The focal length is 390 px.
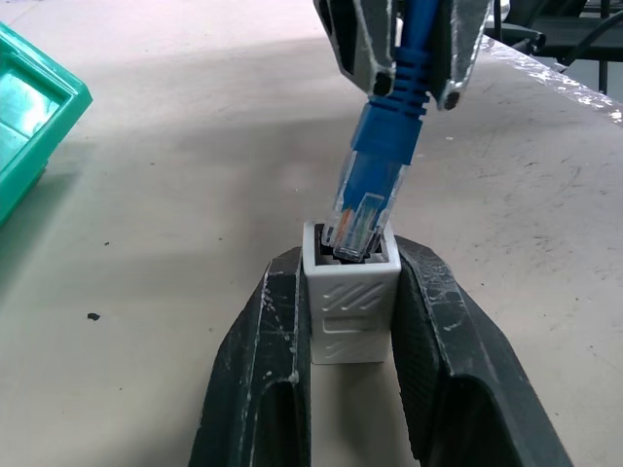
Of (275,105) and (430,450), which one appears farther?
(275,105)

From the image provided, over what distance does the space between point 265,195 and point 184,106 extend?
0.302 feet

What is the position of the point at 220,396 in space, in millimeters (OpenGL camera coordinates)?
(-14, -25, -58)

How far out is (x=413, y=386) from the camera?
2.72 inches

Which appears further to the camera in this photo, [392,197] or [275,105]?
[275,105]

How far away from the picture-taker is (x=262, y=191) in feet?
0.458

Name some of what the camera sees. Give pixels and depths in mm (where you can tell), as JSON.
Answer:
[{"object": "white coupler", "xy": [349, 303], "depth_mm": 82}, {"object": "blue cable", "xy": [376, 185]}]

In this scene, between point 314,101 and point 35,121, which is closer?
point 35,121

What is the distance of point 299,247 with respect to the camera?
8.5 centimetres

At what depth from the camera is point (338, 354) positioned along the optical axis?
3.63 inches

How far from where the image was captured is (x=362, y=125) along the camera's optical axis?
0.073 m

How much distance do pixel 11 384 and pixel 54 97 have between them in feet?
0.341

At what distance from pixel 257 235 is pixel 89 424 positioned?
0.066 metres

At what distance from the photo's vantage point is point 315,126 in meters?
0.175

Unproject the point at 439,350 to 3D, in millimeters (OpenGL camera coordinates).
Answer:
(20, -18, -60)

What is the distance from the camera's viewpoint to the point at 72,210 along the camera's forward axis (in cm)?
14.1

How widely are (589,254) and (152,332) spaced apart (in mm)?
125

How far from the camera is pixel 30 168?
126 millimetres
